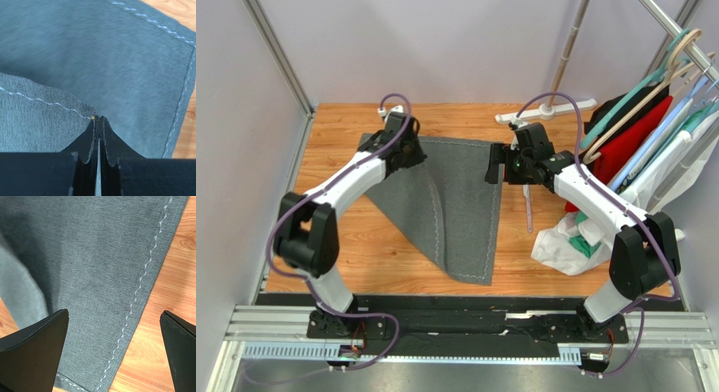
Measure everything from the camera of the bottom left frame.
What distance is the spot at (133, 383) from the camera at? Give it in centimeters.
30.8 centimeters.
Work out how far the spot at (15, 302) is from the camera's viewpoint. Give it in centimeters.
37.2 centimeters.
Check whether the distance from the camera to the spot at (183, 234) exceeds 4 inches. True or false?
True.
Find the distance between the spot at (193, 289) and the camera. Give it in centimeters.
23.9 centimeters.
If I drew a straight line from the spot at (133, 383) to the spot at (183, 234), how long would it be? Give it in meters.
0.260 meters.
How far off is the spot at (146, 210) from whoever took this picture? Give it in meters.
0.244 meters.
